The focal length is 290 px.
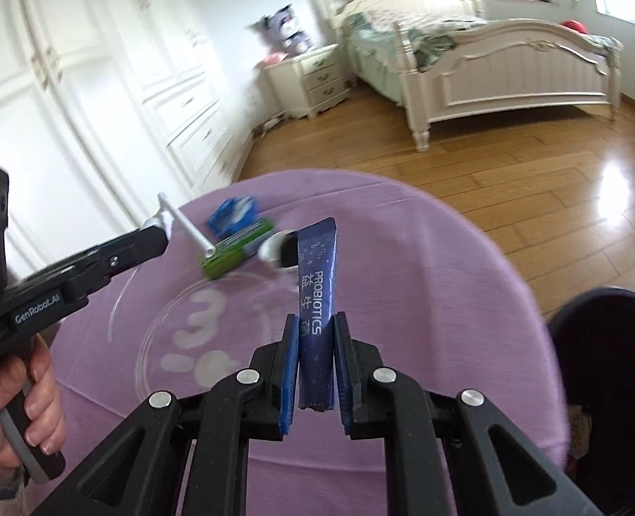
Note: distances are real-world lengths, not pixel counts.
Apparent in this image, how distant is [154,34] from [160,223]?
1649mm

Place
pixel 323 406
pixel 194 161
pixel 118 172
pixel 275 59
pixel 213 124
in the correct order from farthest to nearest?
pixel 275 59 → pixel 213 124 → pixel 194 161 → pixel 118 172 → pixel 323 406

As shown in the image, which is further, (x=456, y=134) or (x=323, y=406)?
(x=456, y=134)

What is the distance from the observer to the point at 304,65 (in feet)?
6.910

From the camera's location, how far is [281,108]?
257.8cm

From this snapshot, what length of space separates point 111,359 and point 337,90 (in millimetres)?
2829

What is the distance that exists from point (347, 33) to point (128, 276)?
333.0cm

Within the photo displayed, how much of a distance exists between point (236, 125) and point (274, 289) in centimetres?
216.1

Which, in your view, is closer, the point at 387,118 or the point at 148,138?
the point at 148,138

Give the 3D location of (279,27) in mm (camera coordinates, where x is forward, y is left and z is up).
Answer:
(2029, 357, 2184)

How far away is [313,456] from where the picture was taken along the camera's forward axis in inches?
5.22

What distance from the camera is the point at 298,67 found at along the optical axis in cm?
208.0

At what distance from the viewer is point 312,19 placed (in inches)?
91.64

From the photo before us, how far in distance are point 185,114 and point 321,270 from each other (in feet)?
5.124

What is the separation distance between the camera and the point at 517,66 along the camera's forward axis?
102.4cm

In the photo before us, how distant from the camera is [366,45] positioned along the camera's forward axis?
5.562ft

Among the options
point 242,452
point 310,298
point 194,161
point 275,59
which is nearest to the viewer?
point 242,452

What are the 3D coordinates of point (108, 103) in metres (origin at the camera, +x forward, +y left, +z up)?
(0.721, 0.769, 0.565)

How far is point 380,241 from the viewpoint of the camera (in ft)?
0.747

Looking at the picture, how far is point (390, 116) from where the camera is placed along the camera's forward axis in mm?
1889

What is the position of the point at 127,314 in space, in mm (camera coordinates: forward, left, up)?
(280, 226, -68)

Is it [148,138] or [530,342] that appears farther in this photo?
[148,138]

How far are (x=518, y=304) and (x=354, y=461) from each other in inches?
5.39
